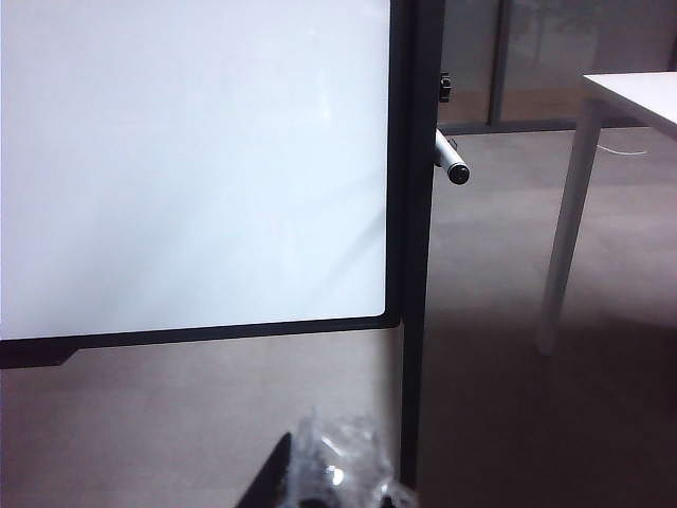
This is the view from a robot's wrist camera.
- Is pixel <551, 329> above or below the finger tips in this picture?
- Pixel <551, 329> appears above the finger tips in the picture.
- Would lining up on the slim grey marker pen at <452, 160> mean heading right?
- yes
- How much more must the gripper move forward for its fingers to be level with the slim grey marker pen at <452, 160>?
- The along-axis distance from the fingertips to the slim grey marker pen at <452, 160> works out to 29.2 centimeters.
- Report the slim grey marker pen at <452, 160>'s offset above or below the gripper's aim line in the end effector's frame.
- The up/down offset of the slim grey marker pen at <452, 160> from the tool axis, in the gripper frame, is 5.1 centimeters down.
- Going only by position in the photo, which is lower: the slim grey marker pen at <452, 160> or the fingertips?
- In the photo, the fingertips appear lower than the slim grey marker pen at <452, 160>.
